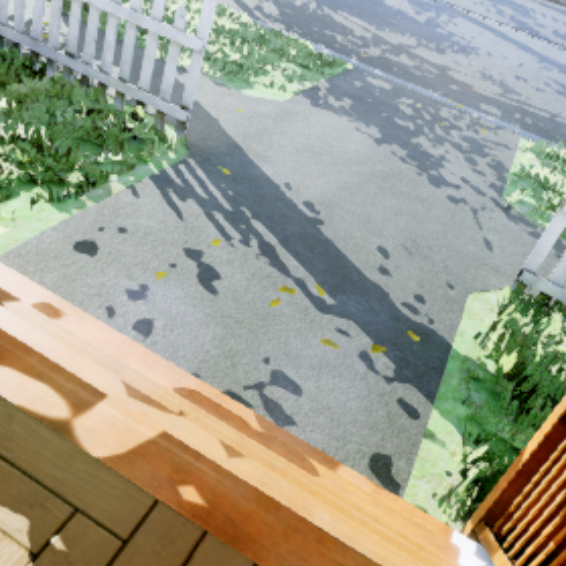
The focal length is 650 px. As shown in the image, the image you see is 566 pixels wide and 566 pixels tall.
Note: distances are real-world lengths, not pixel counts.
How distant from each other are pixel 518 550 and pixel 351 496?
0.59 metres

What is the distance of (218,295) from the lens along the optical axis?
3635 millimetres

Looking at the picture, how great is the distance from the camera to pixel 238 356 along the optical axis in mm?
3299

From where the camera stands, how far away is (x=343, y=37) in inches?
374

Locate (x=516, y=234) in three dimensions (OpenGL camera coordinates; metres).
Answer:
(1.95, 0.44, -5.57)

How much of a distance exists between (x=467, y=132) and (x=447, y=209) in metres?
2.35

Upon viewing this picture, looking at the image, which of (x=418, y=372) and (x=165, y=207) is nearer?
(x=418, y=372)

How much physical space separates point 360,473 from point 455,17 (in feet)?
40.5

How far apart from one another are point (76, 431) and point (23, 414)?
150mm

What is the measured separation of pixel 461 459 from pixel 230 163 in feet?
9.40

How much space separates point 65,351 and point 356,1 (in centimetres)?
1116

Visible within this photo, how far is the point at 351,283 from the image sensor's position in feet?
13.8

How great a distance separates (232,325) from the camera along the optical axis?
11.4ft

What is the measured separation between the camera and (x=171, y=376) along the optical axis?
2.67m

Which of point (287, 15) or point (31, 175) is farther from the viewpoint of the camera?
point (287, 15)

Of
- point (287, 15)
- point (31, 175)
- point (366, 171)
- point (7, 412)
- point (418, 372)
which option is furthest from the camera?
point (287, 15)

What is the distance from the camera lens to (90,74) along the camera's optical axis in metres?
5.19

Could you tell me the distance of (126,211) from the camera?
4023 mm

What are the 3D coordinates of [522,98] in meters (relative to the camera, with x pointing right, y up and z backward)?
(3.48, 2.74, -9.53)

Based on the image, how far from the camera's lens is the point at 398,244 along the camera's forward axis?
4840mm

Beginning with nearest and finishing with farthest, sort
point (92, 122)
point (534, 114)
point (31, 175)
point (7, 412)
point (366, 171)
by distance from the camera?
point (7, 412)
point (31, 175)
point (92, 122)
point (366, 171)
point (534, 114)

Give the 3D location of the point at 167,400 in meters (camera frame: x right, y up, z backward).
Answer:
(-0.43, -0.42, -2.37)
